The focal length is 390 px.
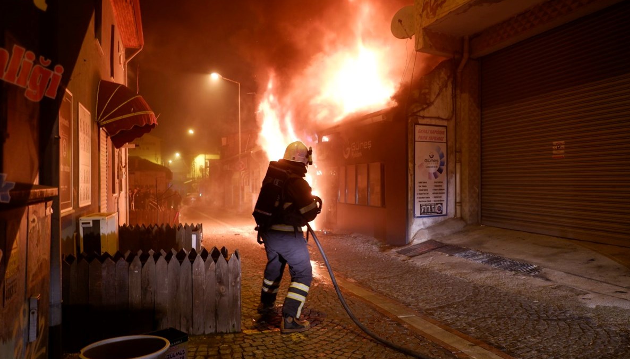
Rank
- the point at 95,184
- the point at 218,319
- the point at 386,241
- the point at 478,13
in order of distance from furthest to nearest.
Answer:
1. the point at 386,241
2. the point at 478,13
3. the point at 95,184
4. the point at 218,319

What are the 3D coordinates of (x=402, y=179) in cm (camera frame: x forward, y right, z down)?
(1021, 226, 0)

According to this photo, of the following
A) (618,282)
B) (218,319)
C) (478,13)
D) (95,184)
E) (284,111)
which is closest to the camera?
(218,319)

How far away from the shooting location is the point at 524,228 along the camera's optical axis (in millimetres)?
9298

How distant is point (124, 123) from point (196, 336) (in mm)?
4741

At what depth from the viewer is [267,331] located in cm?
469

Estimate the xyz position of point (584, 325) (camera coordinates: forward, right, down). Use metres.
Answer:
(4.81, 3.28, 1.77)

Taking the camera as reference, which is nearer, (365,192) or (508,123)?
(508,123)

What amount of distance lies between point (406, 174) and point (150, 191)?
52.2ft

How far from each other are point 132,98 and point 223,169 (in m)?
31.8

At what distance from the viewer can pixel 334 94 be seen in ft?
52.9

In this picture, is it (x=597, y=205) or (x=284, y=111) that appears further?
(x=284, y=111)

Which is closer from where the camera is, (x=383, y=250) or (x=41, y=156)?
(x=41, y=156)

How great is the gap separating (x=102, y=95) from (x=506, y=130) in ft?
29.9

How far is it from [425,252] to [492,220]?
2.34 meters

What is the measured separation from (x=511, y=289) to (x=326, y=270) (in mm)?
3394

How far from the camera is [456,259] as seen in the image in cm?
840

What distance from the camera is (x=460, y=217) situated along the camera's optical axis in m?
10.6

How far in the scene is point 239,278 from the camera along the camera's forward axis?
4.58m

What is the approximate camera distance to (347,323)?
501cm

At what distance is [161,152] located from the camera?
68.9 metres

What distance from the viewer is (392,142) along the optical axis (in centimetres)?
1067

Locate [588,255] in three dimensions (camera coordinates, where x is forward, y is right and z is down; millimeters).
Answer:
(7282, 5037, 1391)
